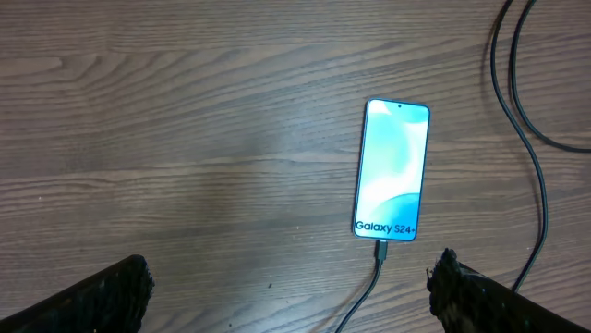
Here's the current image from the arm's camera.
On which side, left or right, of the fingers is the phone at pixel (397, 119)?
right
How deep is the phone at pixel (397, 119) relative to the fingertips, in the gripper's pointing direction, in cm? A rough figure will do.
26
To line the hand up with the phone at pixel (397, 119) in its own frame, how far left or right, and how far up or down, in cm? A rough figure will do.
11 right, then 3 down
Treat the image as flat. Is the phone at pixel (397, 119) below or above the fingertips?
above
